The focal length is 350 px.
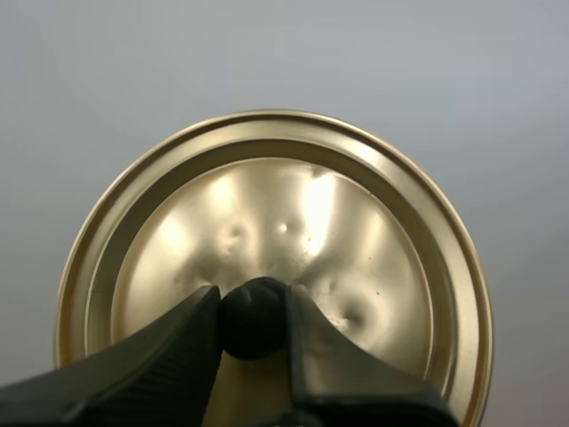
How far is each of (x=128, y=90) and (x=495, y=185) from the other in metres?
0.56

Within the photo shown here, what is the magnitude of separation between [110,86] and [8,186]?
0.22m

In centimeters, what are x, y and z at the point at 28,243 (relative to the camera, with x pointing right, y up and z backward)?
(-39.5, -4.6, -51.6)

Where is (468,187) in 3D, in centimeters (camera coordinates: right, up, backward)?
(25.8, 3.7, -50.2)

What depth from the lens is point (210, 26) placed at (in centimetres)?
50.3

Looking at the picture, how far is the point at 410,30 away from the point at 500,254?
354 millimetres

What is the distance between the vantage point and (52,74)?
50.6 centimetres

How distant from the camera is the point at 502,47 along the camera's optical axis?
49.6 cm

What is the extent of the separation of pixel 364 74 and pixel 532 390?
0.56 metres

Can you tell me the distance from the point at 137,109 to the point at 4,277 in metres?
0.32

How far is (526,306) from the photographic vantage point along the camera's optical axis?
1.691 feet

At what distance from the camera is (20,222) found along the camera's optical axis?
0.52 m

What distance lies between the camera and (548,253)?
0.51 meters

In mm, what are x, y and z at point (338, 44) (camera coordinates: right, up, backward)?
(69, 245, -501)

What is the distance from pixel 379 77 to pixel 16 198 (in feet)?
1.87

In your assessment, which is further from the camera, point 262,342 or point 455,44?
point 455,44

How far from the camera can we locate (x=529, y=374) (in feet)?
1.75

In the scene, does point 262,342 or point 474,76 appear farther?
point 474,76

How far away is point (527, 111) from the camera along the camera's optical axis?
50.1cm

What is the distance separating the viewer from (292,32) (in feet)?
1.65
